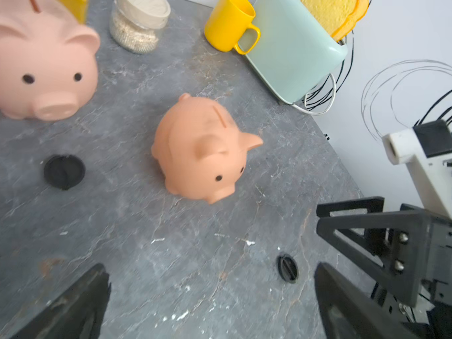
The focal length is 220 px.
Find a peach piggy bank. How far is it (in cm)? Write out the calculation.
Location: (200, 148)
Edge pixels: (158, 126), (240, 175)
Span in pixels = sqrt((240 - 158)^2 + (175 - 126)^2) = 96 px
Real span ≈ 10.7 cm
Depth = focal length * real span / span in pixels = 220 * 10.7 / 96 = 24.5 cm
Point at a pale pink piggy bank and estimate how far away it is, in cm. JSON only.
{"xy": [30, 50], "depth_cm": 17.7}
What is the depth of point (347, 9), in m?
0.430
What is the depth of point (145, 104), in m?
0.333
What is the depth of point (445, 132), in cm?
20.7
